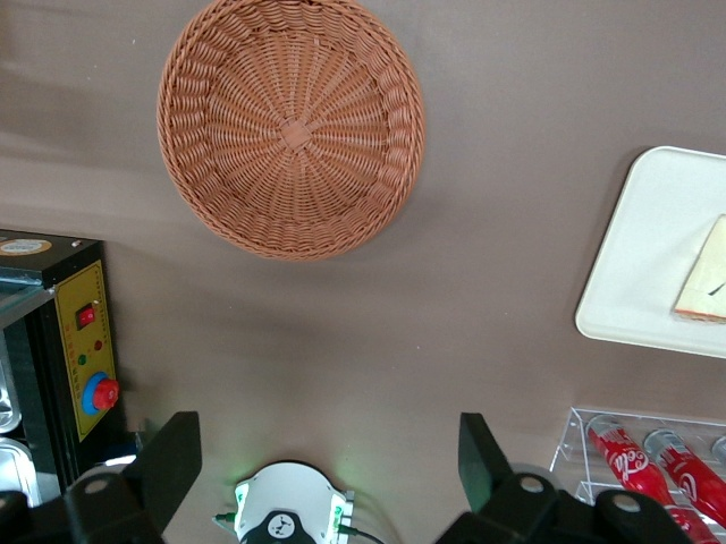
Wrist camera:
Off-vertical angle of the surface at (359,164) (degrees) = 86°
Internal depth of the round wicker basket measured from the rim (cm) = 4.6 cm
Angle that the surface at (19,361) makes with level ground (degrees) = 14°
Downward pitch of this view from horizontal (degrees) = 69°
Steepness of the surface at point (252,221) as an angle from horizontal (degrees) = 58°
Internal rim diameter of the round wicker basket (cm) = 27.5 cm
